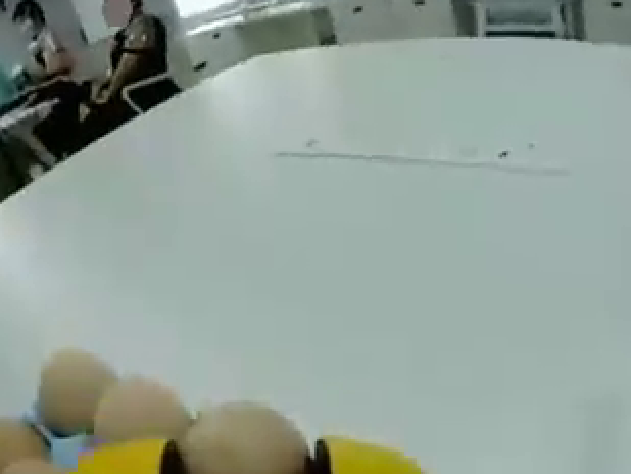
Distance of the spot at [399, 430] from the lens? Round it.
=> The camera is 17cm from the spot at [399, 430].
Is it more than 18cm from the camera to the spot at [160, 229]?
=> Yep
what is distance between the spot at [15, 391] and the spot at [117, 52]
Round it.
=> Just about 221cm.
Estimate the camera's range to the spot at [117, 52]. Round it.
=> About 196cm.
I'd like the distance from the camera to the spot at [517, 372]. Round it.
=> The spot at [517, 372] sits about 18cm away.
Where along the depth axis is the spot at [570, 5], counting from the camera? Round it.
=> Approximately 187cm.
